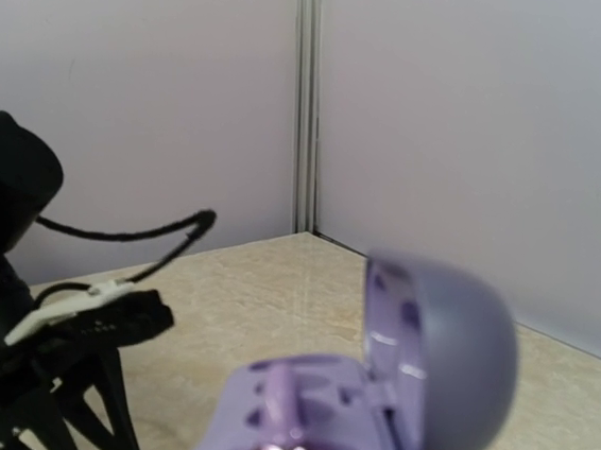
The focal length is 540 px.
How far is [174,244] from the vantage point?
89.3 centimetres

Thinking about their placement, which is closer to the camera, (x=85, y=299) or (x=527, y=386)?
(x=85, y=299)

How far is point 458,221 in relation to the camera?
2.458 ft

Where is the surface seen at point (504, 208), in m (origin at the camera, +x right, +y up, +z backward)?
(0.266, 0.021, -0.682)

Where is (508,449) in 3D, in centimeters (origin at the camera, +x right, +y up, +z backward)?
(17.5, -18.9, -42.2)

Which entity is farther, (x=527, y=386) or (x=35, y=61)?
(x=35, y=61)

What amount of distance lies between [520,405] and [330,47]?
66.4 cm

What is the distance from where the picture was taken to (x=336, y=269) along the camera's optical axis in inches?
32.07

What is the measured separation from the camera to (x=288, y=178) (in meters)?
1.00

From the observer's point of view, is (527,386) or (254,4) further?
(254,4)

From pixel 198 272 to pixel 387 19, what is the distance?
47.7 centimetres

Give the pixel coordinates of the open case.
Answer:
(433,358)

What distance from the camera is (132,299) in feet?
0.89

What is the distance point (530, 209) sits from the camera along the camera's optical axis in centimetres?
65.2

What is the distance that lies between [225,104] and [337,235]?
1.001 feet

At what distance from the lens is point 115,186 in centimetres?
80.4

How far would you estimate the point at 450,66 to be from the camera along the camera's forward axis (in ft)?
2.35

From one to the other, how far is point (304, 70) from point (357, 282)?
0.41 metres
